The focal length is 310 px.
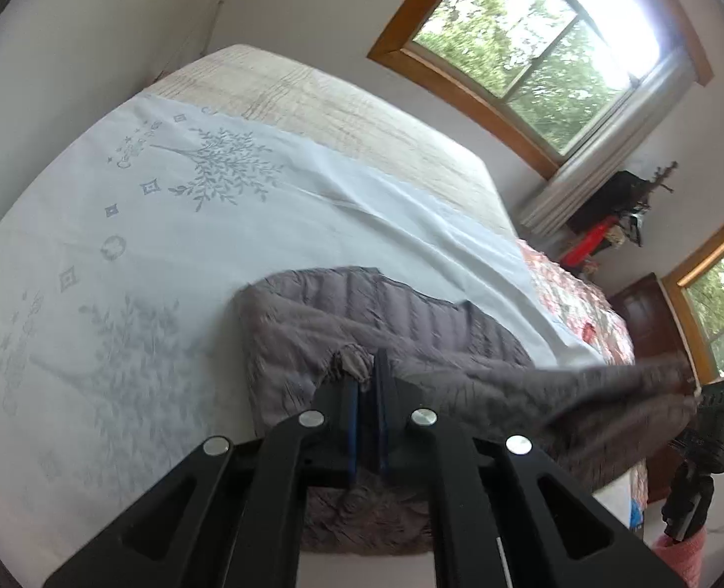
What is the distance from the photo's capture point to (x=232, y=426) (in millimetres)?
231

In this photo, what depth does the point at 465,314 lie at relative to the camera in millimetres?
454

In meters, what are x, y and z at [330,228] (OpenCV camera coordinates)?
(-0.044, -0.091, 0.421)

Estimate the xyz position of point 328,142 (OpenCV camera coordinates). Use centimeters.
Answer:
(-6.7, -29.7, 55.2)

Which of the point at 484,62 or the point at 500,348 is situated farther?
the point at 484,62

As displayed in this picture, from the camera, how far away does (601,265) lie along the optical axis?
2.154 meters

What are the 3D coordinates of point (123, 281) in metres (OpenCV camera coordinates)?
(-0.243, -0.012, 0.245)

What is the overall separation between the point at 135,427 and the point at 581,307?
2.176 meters

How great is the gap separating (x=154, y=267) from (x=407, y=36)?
1614 mm

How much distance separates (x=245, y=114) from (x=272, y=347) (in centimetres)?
48.1

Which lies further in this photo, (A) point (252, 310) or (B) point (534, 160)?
(B) point (534, 160)

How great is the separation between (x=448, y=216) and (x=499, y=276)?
0.531 ft

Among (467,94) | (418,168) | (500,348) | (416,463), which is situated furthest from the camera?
(467,94)

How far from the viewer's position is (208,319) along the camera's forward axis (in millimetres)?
274

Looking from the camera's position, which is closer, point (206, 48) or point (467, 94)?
point (206, 48)

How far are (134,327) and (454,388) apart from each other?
27.4 cm

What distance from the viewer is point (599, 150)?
4.460 feet

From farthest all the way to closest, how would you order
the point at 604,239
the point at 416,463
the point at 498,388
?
the point at 604,239
the point at 498,388
the point at 416,463

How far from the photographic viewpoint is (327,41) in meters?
1.145

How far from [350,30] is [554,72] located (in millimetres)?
1236

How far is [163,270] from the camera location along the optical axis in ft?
0.897

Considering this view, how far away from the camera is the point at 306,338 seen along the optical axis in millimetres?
257

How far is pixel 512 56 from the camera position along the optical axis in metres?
1.208
